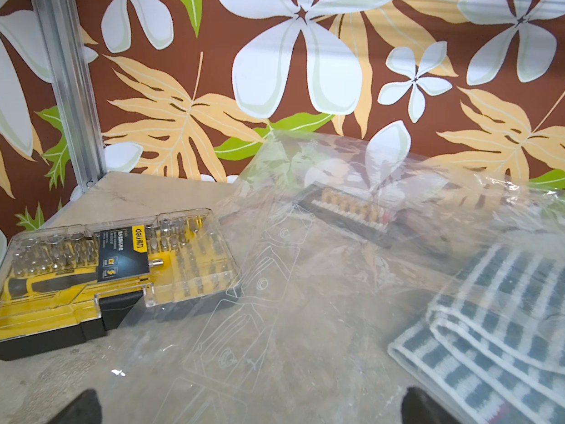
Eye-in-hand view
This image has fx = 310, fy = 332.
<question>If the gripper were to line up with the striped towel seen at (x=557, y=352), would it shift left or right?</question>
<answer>Right!</answer>
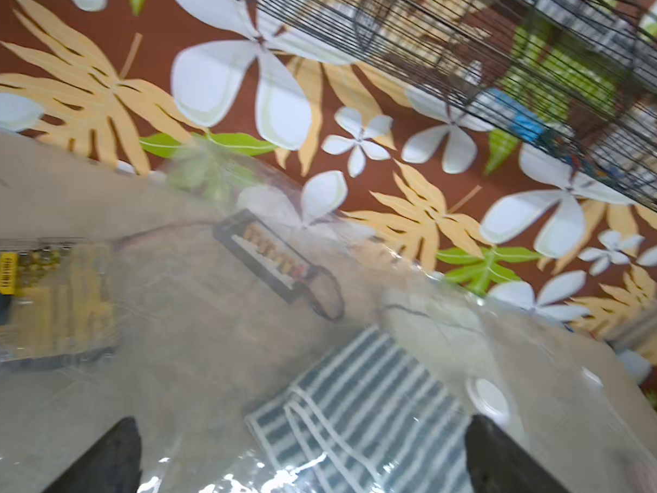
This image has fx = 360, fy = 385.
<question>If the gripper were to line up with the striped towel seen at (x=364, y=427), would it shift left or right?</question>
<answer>Right!</answer>
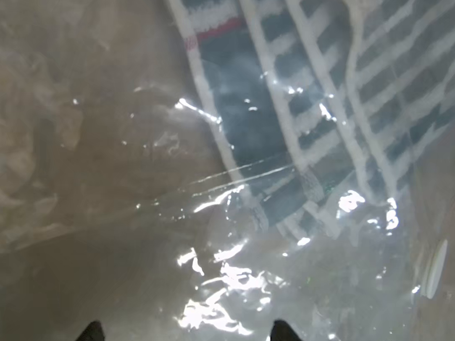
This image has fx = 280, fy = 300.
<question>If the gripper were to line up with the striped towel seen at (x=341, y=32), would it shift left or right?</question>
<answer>Right!</answer>
